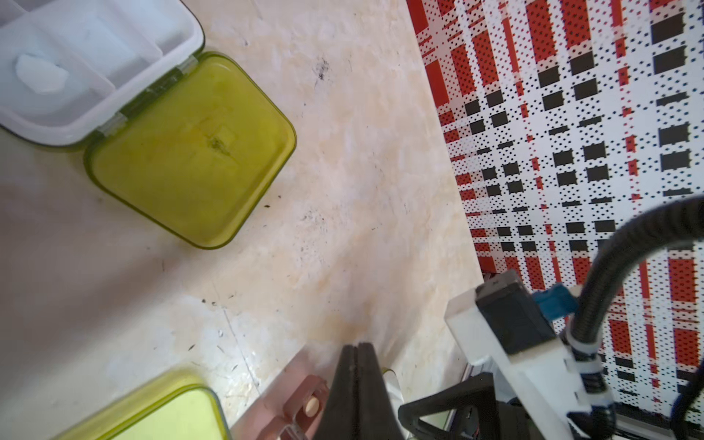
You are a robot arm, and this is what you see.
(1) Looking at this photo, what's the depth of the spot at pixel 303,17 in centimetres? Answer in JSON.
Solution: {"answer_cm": 20.5}
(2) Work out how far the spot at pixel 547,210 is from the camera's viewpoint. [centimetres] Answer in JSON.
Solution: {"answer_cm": 40.5}
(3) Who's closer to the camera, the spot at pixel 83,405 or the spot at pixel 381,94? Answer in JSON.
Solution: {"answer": "spot at pixel 83,405"}
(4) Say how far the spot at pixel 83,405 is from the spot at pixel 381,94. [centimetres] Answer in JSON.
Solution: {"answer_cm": 30.0}
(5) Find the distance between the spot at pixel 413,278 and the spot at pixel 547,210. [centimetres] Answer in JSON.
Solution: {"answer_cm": 28.5}
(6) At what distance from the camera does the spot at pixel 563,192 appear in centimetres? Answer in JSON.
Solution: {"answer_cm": 38.0}
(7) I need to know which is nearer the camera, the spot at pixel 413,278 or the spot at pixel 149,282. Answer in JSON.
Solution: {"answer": "spot at pixel 149,282"}
